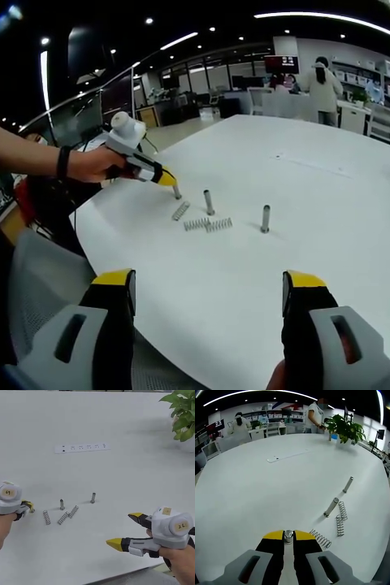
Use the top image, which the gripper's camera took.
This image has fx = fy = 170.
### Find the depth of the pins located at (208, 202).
13.4 inches

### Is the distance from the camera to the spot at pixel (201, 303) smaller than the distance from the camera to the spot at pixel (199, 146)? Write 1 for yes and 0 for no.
1

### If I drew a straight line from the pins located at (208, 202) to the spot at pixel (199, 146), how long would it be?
16.6 inches

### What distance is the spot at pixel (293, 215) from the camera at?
11.9 inches

